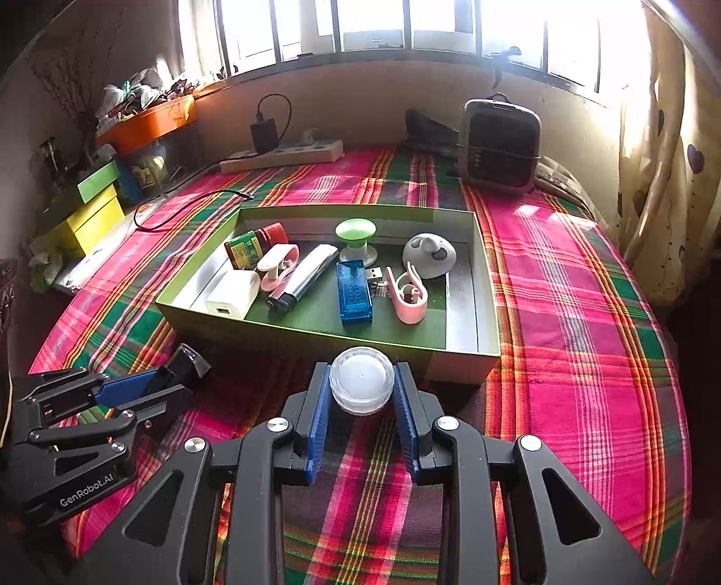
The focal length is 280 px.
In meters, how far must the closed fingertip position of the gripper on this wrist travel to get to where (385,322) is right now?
0.070

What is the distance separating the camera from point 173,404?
0.130 meters

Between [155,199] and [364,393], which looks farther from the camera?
[155,199]

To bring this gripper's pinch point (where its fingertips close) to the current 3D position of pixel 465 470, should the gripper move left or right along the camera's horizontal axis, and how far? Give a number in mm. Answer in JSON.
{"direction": "right", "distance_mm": 26}

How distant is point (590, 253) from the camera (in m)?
0.241

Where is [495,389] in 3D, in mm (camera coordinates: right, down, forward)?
(85, 54, 153)

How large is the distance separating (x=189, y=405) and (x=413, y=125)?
0.562 m

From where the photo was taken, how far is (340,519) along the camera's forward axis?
109 millimetres

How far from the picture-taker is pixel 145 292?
9.59 inches

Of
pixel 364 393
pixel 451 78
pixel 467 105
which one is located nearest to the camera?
pixel 364 393

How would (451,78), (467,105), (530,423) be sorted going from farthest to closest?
(451,78) > (467,105) > (530,423)

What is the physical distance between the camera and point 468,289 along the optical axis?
20.9 cm

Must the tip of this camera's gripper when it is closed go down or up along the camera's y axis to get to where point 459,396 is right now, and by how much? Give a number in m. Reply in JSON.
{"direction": "down", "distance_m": 0.020}

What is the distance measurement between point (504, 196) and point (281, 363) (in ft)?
1.173

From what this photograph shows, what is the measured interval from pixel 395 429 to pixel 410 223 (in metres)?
0.177

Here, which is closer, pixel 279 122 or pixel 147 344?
pixel 147 344

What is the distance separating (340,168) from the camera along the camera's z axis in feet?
1.398

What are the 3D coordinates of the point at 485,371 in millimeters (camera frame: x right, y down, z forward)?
(72, 40, 144)

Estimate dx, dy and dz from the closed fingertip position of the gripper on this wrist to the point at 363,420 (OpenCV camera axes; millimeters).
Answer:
(1, 31, 19)

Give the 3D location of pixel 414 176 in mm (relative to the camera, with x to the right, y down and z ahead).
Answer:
(85, -193, 388)

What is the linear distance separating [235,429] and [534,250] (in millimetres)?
309

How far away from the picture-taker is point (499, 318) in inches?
7.40

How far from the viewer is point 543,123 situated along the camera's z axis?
0.376 meters

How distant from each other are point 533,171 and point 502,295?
0.782ft

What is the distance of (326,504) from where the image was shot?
115 millimetres

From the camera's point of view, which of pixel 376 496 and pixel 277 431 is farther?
pixel 376 496

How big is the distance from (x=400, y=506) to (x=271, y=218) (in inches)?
10.78
